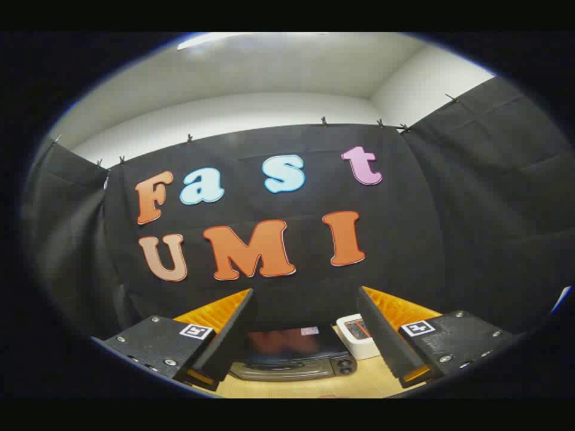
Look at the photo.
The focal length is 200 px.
Q1. Find the distance between the white container at <357, 336> and the camera. (Unit: inches)
A1. 20.9 in

Q2. Find the distance between the toaster oven at <294, 356> and the camera. (Unit: inches)
A2. 17.9 in

Q3. Find the distance between the surface at <197, 248> and the camera. (Unit: inches)
A3. 34.9 in

Q4. Find the distance between the surface at <412, 269> and the camera. (Unit: inches)
A4. 34.1 in

Q5. Find the distance between the surface at <404, 170> and the camera. (Unit: inches)
A5. 38.1 in

